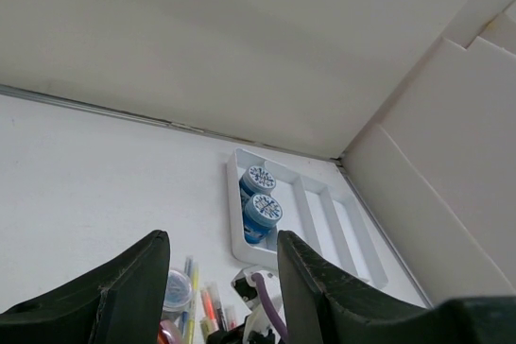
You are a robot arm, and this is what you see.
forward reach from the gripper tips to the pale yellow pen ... 8.7 centimetres
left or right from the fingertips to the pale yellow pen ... left
